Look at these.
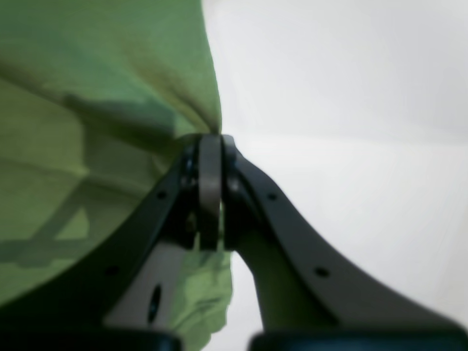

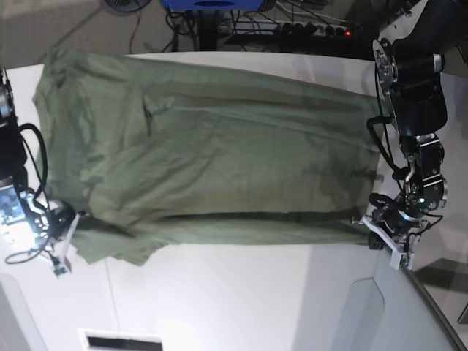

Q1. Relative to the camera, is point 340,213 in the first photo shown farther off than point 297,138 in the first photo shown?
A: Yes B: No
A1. A

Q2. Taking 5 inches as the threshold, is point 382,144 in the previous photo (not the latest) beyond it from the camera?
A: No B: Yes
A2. B

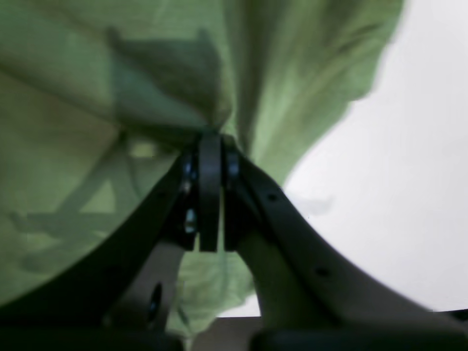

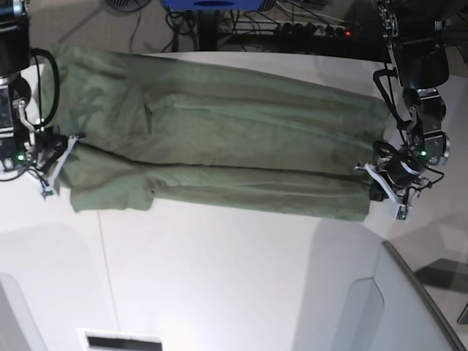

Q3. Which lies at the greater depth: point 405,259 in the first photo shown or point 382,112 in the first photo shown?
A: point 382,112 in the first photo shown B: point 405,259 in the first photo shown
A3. B

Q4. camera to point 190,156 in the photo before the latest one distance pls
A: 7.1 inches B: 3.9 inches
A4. B

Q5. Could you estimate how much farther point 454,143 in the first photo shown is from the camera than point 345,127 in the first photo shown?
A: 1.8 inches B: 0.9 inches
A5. A

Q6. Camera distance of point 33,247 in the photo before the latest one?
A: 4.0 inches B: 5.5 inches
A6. B

